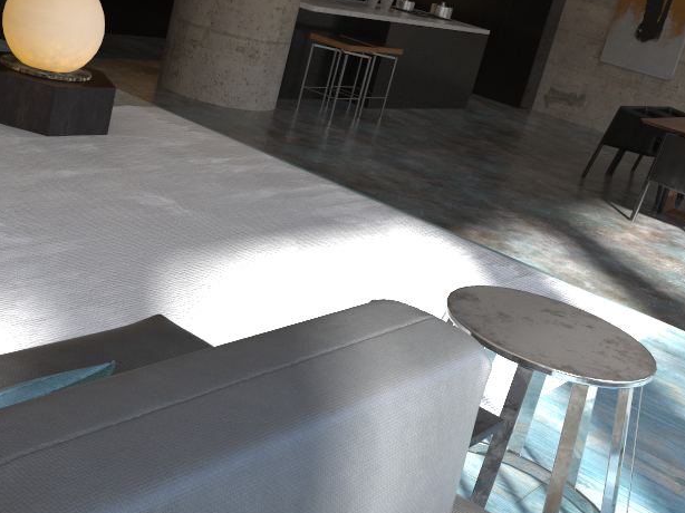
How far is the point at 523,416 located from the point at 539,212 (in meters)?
5.18

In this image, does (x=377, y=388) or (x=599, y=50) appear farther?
(x=599, y=50)

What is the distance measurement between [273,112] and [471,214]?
247 centimetres

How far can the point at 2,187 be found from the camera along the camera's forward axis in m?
3.53

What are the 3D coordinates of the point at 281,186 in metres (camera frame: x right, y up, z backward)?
(-0.28, 0.32, -4.54)

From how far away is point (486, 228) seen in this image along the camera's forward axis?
6.67 metres

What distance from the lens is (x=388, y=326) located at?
4.35 ft

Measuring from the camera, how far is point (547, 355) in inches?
78.5

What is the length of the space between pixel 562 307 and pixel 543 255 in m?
4.13

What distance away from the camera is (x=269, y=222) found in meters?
3.95

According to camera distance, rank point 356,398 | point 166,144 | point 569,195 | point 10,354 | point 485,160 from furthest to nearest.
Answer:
point 485,160, point 569,195, point 166,144, point 10,354, point 356,398

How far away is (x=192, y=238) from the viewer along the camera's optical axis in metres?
3.55

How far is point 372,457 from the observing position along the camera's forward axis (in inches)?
44.3

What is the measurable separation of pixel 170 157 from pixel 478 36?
7.51 metres

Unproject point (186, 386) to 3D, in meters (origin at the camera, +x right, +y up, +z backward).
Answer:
(-0.16, -0.13, -1.02)

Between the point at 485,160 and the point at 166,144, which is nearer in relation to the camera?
the point at 166,144

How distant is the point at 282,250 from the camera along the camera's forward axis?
12.0ft

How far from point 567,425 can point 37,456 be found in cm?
133

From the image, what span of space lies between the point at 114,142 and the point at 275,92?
13.9 ft

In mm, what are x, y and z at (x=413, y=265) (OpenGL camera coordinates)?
(277, -36, -3920)

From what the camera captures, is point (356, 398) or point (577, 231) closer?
point (356, 398)

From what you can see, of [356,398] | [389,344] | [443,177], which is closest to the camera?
[356,398]

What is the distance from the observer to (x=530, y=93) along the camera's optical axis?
13112 mm
